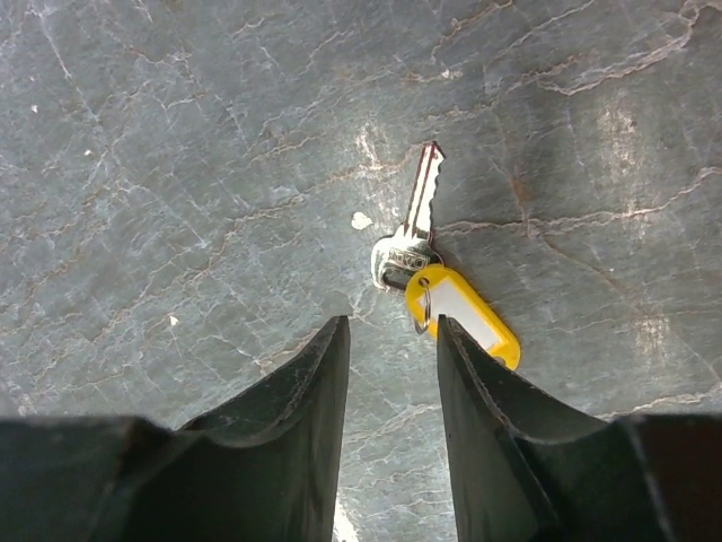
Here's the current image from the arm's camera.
The sideways correction needed to align the end effector with the key seen at <420, 209> is 0.9cm to the right.
From where the picture was taken, the key seen at <420, 209> is about 16.1cm away.
